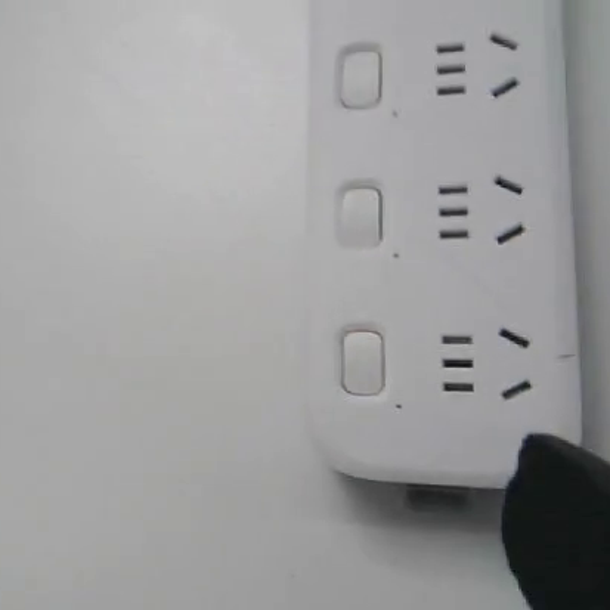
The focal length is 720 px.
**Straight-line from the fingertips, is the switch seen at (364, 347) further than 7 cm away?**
Yep.

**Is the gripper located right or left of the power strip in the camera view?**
Left.

